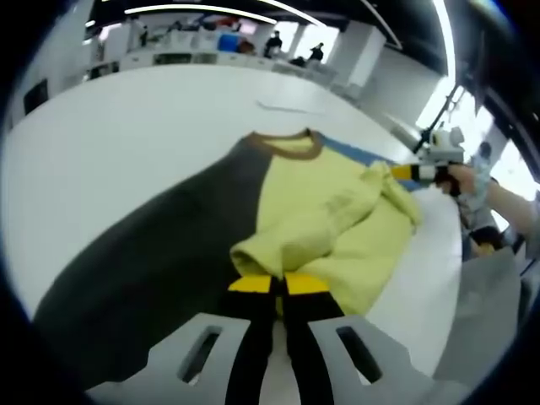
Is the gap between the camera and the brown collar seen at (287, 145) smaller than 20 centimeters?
no
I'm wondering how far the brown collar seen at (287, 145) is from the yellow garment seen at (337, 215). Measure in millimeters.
139 millimeters
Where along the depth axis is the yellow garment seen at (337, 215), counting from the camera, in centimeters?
It's 18.4 centimeters away.
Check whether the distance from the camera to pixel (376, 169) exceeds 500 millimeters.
no
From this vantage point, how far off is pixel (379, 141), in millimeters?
That's 531 millimeters.
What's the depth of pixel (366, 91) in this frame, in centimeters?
Somewhere near 386.3 centimeters.
